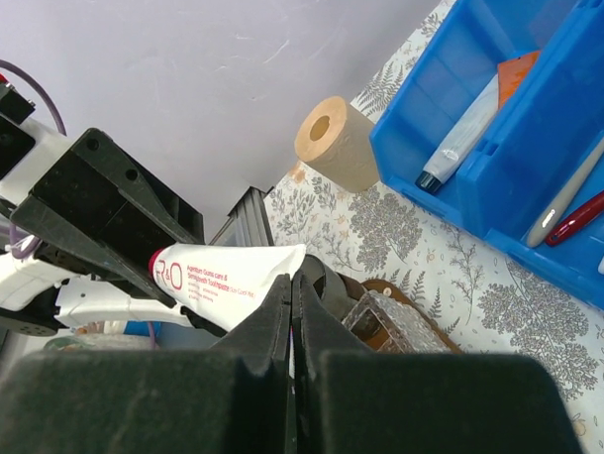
What distance is the spot at pixel (138, 152) from the camera at? Round it.
30 inches.
the depth at the spot at pixel (145, 139)? Round it.
29 inches.
depth of the spot at pixel (522, 250)
Round it.
13 inches.
Could you figure out which of the spot at pixel (511, 404) and the spot at pixel (301, 317) is farther away?
The spot at pixel (301, 317).
Which is closest to the camera between the spot at pixel (2, 293) and the spot at pixel (388, 44)?
The spot at pixel (2, 293).
